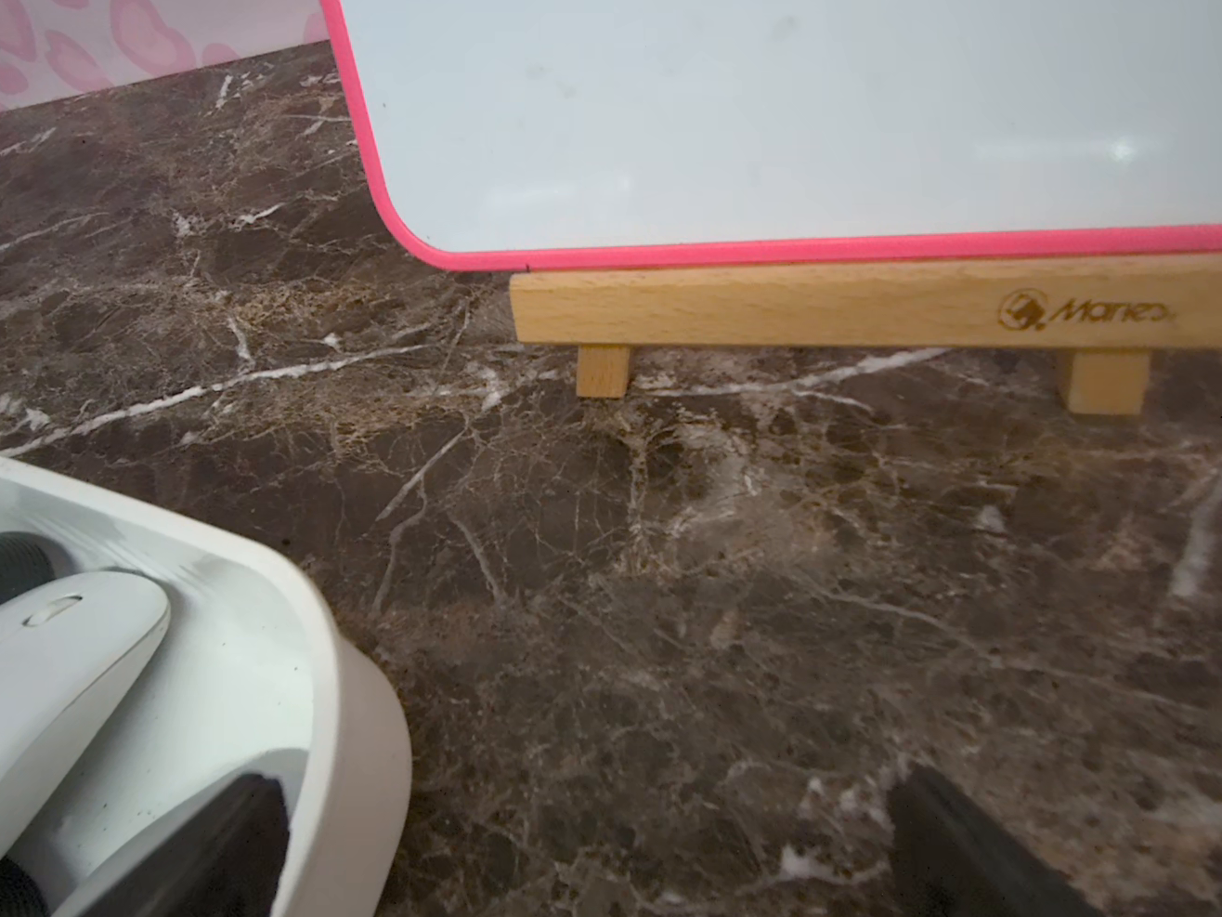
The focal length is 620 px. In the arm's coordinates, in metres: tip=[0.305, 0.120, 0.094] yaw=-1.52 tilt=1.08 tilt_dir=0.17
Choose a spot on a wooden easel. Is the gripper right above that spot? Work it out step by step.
Wooden easel: pixel (1100, 309)
Going straight down, the gripper lands at: (650, 856)
Error right in the picture: about 0.122 m
Error up in the picture: about 0.101 m
Picture right, in the arm's axes = (cos(yaw), sin(yaw)) = (cos(-1.52), sin(-1.52)) = (0.051, -0.999)
Picture up, in the arm's axes = (-sin(yaw), cos(yaw)) = (0.999, 0.051)
Move = error right * picture right + error up * picture up = 0.122 * (0.051, -0.999) + 0.101 * (0.999, 0.051) = (0.107, -0.117) m
New position = tip + move = (0.305, 0.120) + (0.107, -0.117) = (0.412, 0.003) m
Distance to move = sqrt(0.107^2 + (-0.117)^2) = 0.159 m
Lined up (within 0.02 m)? 0.159 >= 0.02, so no
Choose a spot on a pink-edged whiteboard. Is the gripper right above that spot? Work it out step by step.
Pink-edged whiteboard: pixel (661, 77)
Going straight down, the gripper lands at: (650, 856)
Error right in the picture: about 0.025 m
Error up in the picture: about 0.158 m
Picture right, in the arm's axes = (cos(yaw), sin(yaw)) = (cos(-1.52), sin(-1.52)) = (0.051, -0.999)
Picture up, in the arm's axes = (-sin(yaw), cos(yaw)) = (0.999, 0.051)
Move = error right * picture right + error up * picture up = 0.025 * (0.051, -0.999) + 0.158 * (0.999, 0.051) = (0.159, -0.017) m
New position = tip + move = (0.305, 0.120) + (0.159, -0.017) = (0.464, 0.103) m
Distance to move = sqrt(0.159^2 + (-0.017)^2) = 0.160 m
Lined up (within 0.02 m)? 0.160 >= 0.02, so no
